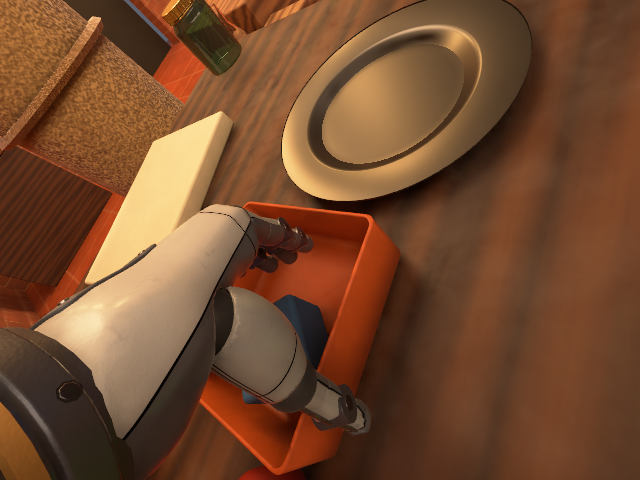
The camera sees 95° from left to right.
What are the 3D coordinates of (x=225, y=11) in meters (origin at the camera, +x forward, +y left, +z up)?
(1.030, 0.334, 0.808)

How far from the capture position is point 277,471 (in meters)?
0.16

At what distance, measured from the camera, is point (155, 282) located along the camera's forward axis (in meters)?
0.08

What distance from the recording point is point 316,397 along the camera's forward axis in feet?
0.40

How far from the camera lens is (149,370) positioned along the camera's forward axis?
66mm

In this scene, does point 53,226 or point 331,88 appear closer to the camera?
point 331,88

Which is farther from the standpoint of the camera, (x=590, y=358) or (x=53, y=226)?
(x=53, y=226)

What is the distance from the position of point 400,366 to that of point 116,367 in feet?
0.60

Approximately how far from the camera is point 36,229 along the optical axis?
2758 mm

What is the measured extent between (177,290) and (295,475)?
17.2 cm

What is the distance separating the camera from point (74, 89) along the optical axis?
79.9cm

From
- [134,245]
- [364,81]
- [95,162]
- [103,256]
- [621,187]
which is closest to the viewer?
[621,187]

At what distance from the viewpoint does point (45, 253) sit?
2833 millimetres

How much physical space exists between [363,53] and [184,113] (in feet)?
1.53

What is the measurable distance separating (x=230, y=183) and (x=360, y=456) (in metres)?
0.36

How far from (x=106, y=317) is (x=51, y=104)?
105.7cm

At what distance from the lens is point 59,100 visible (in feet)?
2.59

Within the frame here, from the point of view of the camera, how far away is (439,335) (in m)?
0.20

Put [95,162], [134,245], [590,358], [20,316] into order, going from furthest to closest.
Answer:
[20,316], [95,162], [134,245], [590,358]

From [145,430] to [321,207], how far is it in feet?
0.84

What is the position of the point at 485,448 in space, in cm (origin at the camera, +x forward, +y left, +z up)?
(16.2, -9.2, -11.6)

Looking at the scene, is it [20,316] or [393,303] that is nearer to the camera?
[393,303]

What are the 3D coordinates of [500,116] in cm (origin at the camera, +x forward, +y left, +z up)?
(21.8, -13.5, 9.2)
